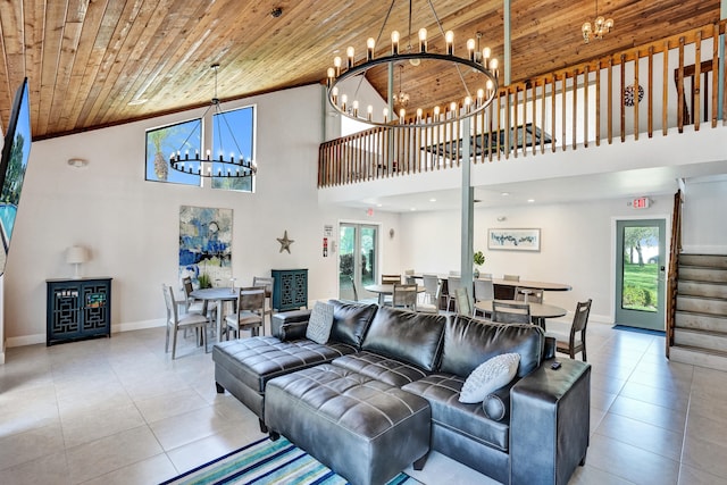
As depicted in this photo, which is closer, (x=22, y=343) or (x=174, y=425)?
(x=174, y=425)

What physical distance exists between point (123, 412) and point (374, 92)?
351 inches

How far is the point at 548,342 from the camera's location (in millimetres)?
2867

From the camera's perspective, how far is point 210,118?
6.97 metres

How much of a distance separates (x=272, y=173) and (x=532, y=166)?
16.4 feet

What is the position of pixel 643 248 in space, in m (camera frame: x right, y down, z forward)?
(5.04, 0.10, 6.79)

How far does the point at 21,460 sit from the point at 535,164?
575 cm

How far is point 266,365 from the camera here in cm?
311

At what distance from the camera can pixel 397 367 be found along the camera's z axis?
316 cm

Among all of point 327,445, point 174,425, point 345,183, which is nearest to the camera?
point 327,445

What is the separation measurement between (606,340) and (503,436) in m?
4.70

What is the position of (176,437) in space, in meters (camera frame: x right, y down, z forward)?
(-1.41, 1.48, 2.86)

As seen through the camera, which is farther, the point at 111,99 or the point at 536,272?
the point at 536,272

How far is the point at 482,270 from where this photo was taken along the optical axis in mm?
8852

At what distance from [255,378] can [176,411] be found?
0.90m

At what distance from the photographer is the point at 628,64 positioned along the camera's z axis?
6883 millimetres

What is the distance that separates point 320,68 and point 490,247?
5.26 metres

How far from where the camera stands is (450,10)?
18.8ft

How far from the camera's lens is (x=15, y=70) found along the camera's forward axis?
2.60 metres

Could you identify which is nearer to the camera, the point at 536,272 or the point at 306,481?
the point at 306,481

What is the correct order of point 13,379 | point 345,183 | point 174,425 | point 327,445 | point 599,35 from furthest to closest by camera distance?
point 345,183 → point 599,35 → point 13,379 → point 174,425 → point 327,445

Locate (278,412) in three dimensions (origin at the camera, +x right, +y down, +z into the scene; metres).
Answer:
(-0.60, 1.21, 2.68)

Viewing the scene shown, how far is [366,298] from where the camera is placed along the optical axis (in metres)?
10.0
